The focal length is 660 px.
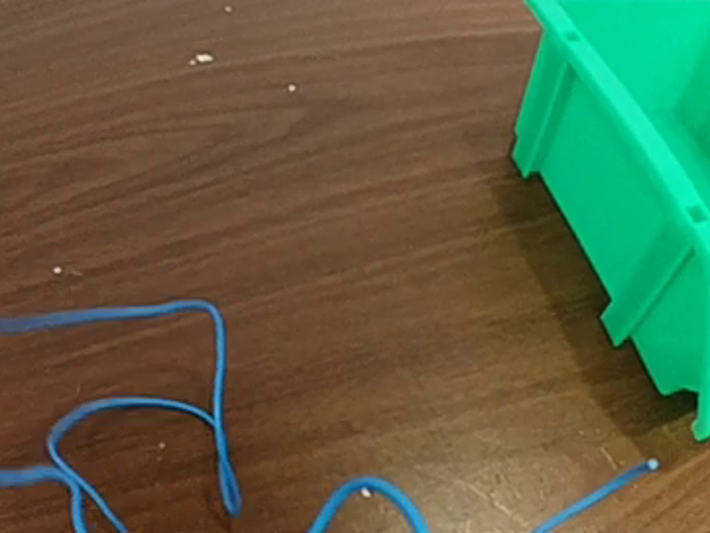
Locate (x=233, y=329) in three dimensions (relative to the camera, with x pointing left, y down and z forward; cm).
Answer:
(4.6, 2.3, 24.5)

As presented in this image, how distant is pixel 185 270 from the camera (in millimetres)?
259

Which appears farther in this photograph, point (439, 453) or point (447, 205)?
point (447, 205)

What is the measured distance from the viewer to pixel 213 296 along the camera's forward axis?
25.3 centimetres

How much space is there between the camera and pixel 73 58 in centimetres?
33.5

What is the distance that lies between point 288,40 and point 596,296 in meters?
0.211

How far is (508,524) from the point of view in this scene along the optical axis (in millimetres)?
205

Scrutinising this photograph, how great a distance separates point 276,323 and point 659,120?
22.3 centimetres

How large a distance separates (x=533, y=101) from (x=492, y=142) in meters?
0.036

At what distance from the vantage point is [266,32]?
1.149 ft

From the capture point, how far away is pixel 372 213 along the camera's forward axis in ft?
0.915

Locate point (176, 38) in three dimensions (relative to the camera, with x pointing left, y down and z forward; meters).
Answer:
(0.101, -0.125, 0.346)

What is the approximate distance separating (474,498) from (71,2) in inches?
14.19

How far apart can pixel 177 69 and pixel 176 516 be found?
8.87 inches

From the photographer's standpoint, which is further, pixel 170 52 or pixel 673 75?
pixel 170 52

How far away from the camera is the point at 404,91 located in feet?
1.064

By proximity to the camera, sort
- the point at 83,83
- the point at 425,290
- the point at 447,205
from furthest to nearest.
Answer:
the point at 83,83
the point at 447,205
the point at 425,290

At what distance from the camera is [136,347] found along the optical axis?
23.9cm

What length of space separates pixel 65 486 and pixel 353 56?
0.249 metres

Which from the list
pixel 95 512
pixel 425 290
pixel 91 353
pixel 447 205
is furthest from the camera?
pixel 447 205

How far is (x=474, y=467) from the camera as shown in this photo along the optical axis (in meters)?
0.217

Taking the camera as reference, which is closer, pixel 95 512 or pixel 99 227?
pixel 95 512

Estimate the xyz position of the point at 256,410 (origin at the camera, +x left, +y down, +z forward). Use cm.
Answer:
(3.5, 5.0, 22.7)
